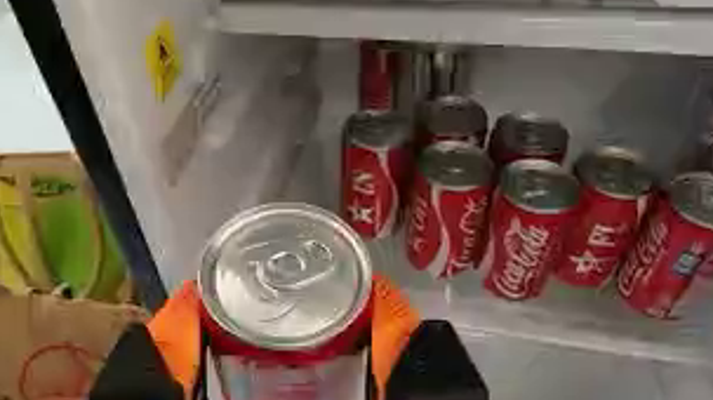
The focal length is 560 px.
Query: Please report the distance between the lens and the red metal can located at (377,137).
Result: 43 centimetres
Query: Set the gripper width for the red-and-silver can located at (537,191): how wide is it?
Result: 5 centimetres
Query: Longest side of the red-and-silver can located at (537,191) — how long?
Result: 11 centimetres
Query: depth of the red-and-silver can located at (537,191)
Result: 38 centimetres
